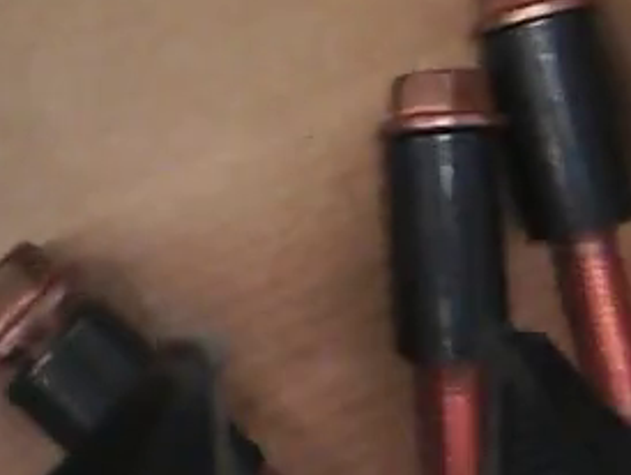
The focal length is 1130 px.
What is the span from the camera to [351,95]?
0.190 m

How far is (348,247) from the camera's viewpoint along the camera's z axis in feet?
0.619

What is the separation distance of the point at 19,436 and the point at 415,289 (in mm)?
63

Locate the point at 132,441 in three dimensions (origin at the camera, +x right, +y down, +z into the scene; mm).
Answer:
(-15, 16, 95)

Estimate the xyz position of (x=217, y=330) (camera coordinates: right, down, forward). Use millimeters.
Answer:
(-15, 15, 183)

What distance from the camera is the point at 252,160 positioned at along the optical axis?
186 millimetres

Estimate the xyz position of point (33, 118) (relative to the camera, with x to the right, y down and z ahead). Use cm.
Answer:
(-4.4, -1.9, 17.9)

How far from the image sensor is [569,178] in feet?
0.585

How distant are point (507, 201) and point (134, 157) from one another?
0.062m

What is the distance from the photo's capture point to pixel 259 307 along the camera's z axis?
18.5cm

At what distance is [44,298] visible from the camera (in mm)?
170

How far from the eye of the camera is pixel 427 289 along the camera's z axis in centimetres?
17.7

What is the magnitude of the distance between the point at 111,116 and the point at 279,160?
2.8cm

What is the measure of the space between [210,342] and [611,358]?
2.50 inches

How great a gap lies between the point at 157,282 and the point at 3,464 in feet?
0.112

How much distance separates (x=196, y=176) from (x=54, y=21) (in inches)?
1.32

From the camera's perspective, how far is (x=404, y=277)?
0.180 metres

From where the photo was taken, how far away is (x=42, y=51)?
180mm
